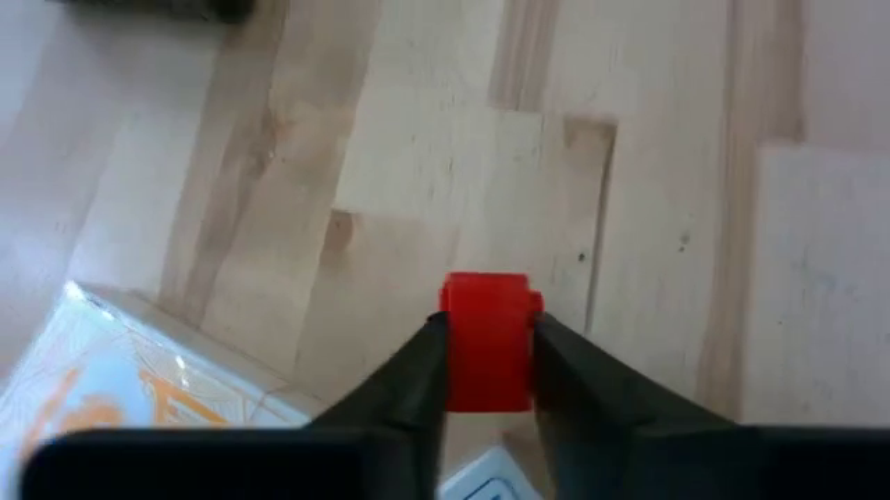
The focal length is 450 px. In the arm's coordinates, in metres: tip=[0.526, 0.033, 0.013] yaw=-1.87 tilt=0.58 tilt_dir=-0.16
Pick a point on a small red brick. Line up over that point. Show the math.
Small red brick: at (490, 340)
Spot straight below the gripper: (490, 332)
Offset right in the image ≈ 0.001 m
Offset up in the image ≈ -0.002 m
Image right, in the arm's axes = (cos(yaw), sin(yaw)) = (cos(-1.87), sin(-1.87)) = (-0.295, -0.956)
Image up, in the arm's axes = (-sin(yaw), cos(yaw)) = (0.956, -0.295)
Move = offset right × image right + offset up × image up = 0.001 × (-0.295, -0.956) + (-0.002) × (0.956, -0.295) = (-0.002, 0.000) m
Target = tip + move = (0.526, 0.033) + (-0.002, 0.000) = (0.524, 0.033) m
Length of the move = √((-0.002)² + 0.000²) = 0.002 m
Already lined up (within 0.02 m)? 0.002 < 0.02, so yes
